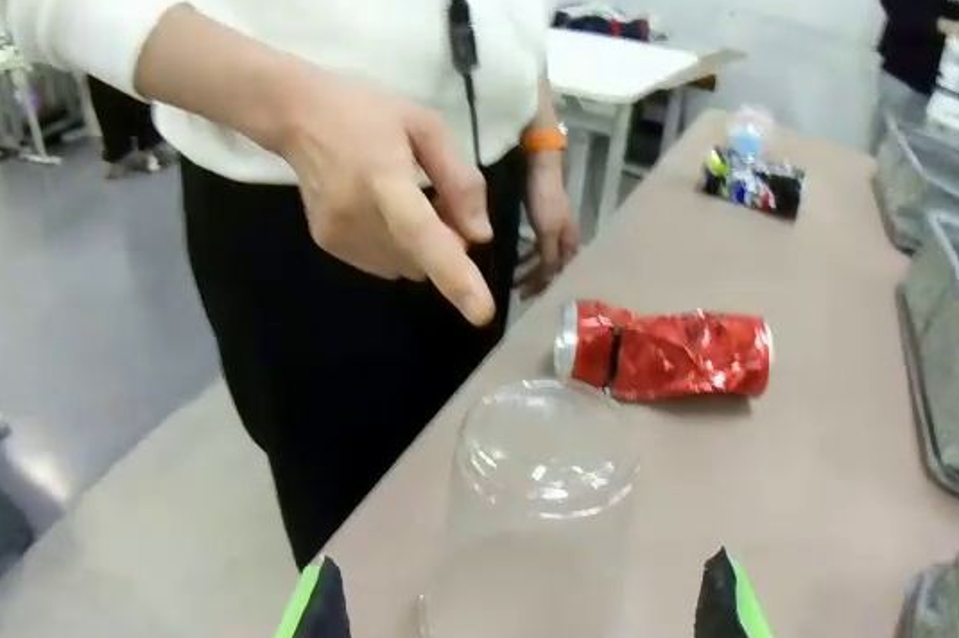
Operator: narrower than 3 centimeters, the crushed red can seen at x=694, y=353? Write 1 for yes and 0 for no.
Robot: 0
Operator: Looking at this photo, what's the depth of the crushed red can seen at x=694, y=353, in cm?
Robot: 35.7
